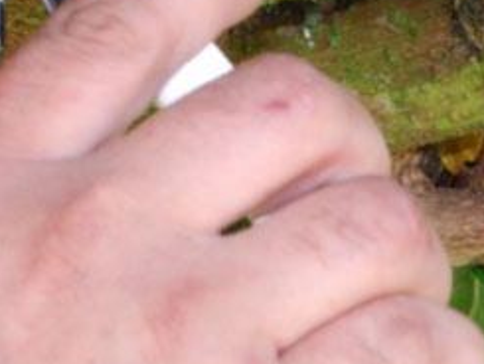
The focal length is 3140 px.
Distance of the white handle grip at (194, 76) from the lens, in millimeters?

737mm

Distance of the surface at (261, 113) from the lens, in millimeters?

688mm

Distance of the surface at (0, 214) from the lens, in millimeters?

680mm

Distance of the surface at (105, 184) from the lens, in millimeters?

679mm

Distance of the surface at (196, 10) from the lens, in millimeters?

716mm

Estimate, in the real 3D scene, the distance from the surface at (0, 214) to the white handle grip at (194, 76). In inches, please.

3.1in

